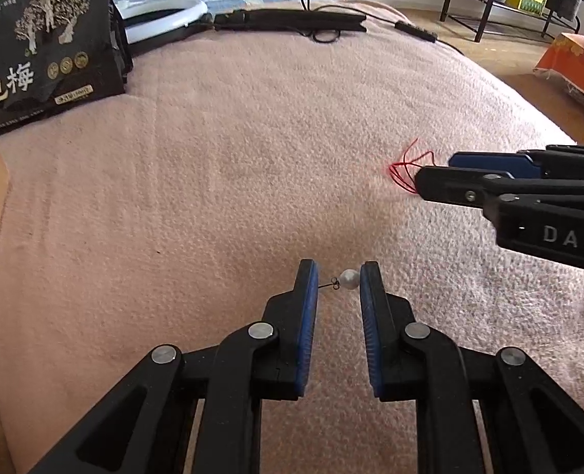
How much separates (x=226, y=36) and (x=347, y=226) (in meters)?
0.33

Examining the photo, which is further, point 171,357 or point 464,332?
point 464,332

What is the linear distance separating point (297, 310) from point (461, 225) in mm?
146

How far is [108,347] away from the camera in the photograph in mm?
138

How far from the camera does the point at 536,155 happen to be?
0.445 ft

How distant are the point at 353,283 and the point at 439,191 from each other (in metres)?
0.06

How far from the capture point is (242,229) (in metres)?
0.18

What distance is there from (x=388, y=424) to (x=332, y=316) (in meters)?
0.06

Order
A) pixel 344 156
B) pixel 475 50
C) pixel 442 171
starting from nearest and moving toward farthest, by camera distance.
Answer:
pixel 442 171, pixel 344 156, pixel 475 50

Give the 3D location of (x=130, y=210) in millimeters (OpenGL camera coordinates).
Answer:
(-106, 13, -186)

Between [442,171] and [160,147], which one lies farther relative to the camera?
[160,147]

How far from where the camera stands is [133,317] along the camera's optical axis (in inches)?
5.84

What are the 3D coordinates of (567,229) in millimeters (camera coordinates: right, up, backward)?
(85, -1, -71)

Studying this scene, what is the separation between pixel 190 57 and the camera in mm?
312

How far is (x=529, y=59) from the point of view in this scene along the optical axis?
1264 mm

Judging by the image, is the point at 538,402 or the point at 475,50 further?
the point at 475,50

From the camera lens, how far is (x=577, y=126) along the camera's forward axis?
2.877ft

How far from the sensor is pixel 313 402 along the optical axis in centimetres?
13.0

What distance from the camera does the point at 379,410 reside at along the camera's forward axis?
0.414 ft

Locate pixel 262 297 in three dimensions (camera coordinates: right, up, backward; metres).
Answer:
(-0.015, -0.031, -0.159)

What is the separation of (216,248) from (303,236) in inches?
1.94

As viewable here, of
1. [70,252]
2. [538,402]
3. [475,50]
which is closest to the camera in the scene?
[538,402]

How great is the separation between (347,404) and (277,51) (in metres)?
0.35
